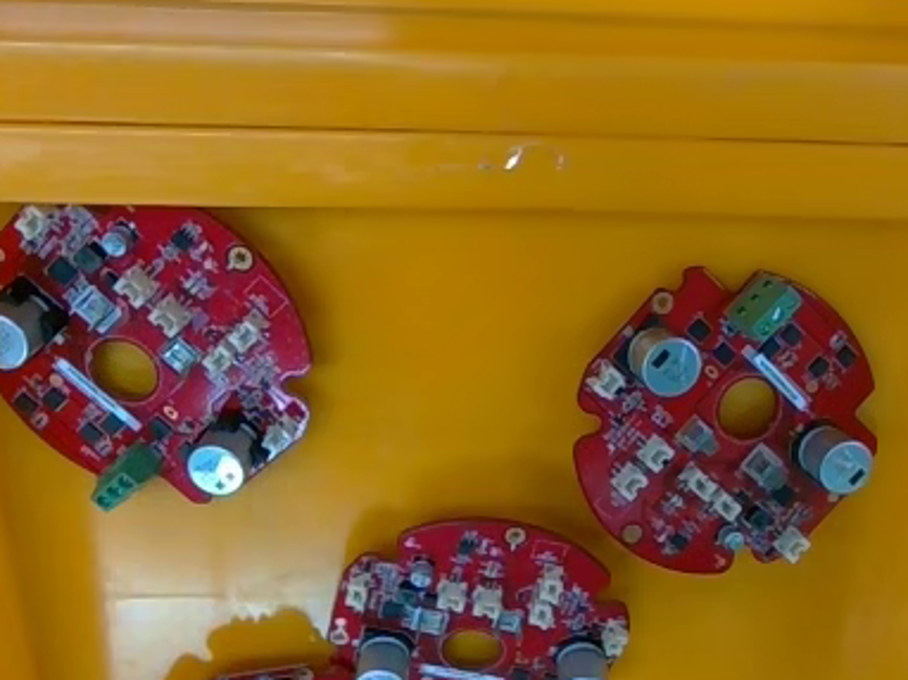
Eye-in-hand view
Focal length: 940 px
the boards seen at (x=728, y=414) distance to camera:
27.6 centimetres
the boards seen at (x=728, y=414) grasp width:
9.0 centimetres
